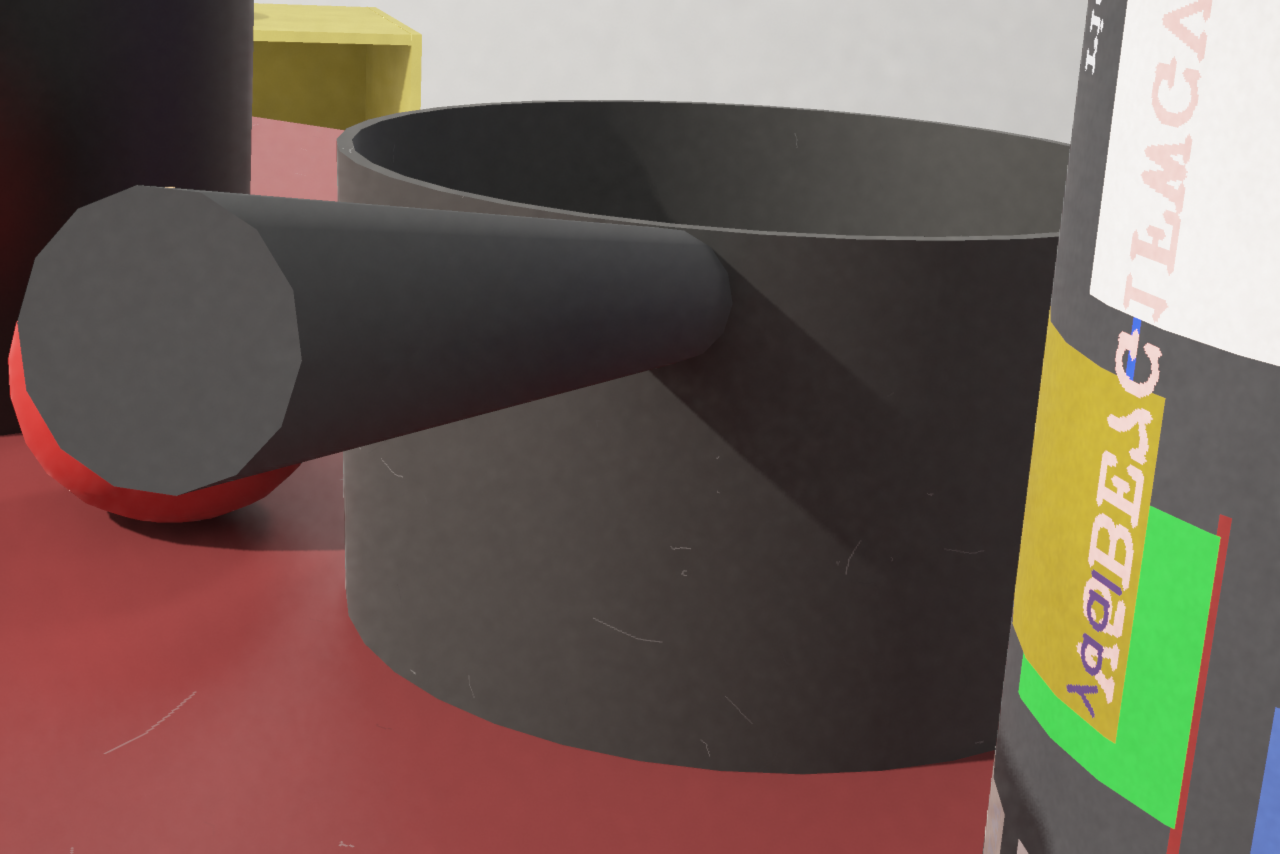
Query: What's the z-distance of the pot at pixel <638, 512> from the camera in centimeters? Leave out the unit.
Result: 30.4
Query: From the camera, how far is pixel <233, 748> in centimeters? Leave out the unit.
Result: 31.4
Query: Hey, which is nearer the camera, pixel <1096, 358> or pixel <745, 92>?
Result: pixel <1096, 358>
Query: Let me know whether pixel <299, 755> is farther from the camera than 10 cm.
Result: yes
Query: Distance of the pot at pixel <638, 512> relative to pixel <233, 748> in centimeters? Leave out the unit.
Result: 8.2
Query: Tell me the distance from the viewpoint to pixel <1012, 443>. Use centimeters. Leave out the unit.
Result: 30.8
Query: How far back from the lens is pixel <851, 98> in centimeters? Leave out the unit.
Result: 340.4
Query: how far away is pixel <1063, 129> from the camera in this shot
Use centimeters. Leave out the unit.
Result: 354.5
